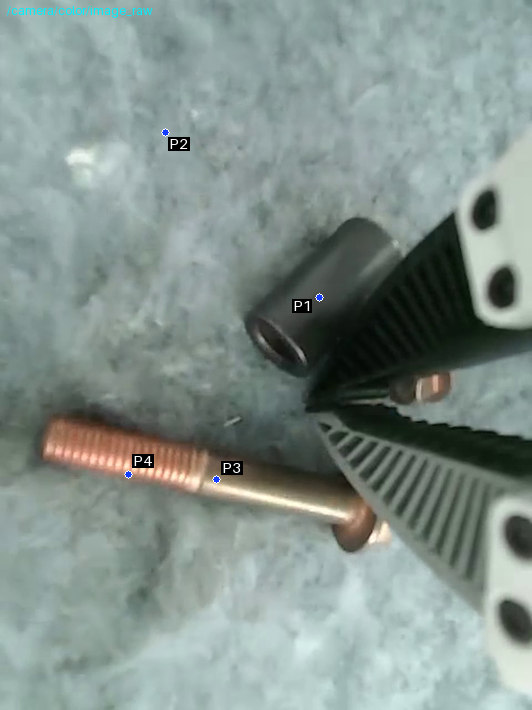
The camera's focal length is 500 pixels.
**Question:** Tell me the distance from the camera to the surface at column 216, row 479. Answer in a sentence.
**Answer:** The surface at column 216, row 479 is at a depth of 10.1 cm.

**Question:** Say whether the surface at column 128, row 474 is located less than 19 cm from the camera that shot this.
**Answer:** yes

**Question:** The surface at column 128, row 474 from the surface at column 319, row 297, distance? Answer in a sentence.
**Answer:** The 3D distance between the surface at column 128, row 474 and the surface at column 319, row 297 comes to 5.2 cm.

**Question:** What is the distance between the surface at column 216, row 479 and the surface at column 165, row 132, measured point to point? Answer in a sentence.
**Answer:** The direct distance between the surface at column 216, row 479 and the surface at column 165, row 132 works out to 7.2 cm.

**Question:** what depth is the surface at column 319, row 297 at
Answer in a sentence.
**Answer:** Looking through the camera, the surface at column 319, row 297 is about 10.5 cm away.

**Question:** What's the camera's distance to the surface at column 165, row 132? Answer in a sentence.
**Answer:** Seen from the camera, the surface at column 165, row 132 lies at a depth of 10.3 cm.

